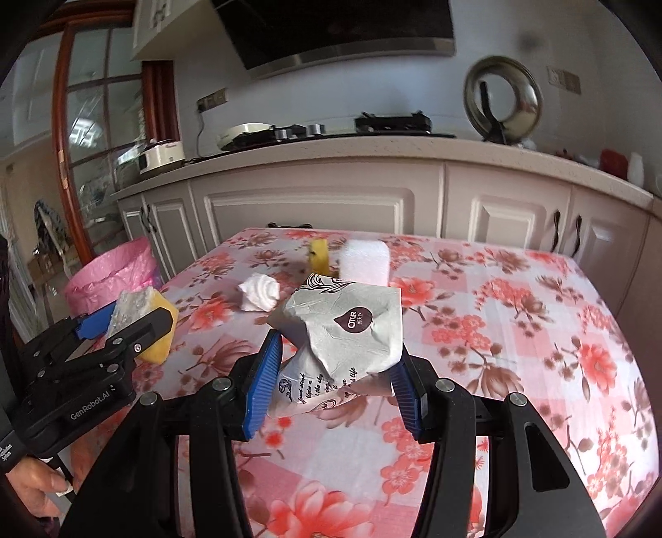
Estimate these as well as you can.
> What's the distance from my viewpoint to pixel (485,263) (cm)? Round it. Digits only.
39
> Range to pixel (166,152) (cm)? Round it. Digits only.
105
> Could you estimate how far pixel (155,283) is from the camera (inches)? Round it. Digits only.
16
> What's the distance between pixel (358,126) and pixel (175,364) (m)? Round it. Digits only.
0.70
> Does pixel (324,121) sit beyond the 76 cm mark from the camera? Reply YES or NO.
YES.
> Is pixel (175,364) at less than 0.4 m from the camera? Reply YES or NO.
YES.
